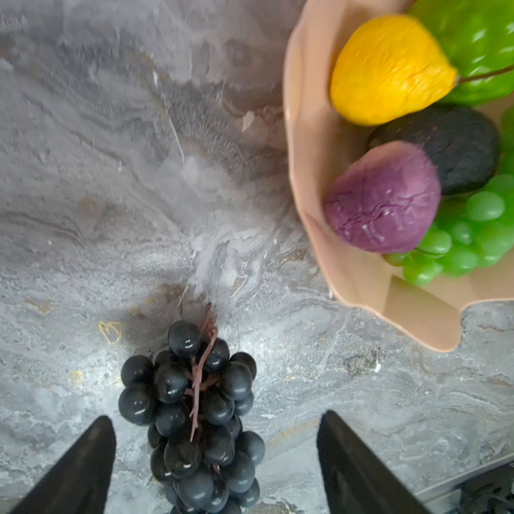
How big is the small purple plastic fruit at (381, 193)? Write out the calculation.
Physical size ≈ 5.4 cm
Edges: (352, 164), (423, 236)
Size in the image = √((423 − 352)² + (236 − 164)²) = 101 px
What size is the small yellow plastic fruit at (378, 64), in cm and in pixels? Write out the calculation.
Physical size ≈ 5.3 cm
Edges: (356, 30), (411, 112)
Size in the image = √((411 − 356)² + (112 − 30)²) = 99 px
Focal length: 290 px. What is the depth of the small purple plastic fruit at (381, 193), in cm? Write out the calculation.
Distance from the camera = focal length × physical size / size in the image = 290 × 5.4 / 101 = 15.5 cm
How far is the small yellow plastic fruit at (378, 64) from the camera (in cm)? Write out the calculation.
Distance from the camera = focal length × physical size / size in the image = 290 × 5.3 / 99 = 15.5 cm
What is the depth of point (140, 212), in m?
0.179
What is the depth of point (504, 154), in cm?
19.0
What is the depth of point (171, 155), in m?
0.179
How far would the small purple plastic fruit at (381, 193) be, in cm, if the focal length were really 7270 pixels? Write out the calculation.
Distance from the camera = focal length × physical size / size in the image = 7270 × 5.4 / 101 = 388.7 cm
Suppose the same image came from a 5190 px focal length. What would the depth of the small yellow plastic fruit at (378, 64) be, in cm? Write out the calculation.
Distance from the camera = focal length × physical size / size in the image = 5190 × 5.3 / 99 = 277.8 cm
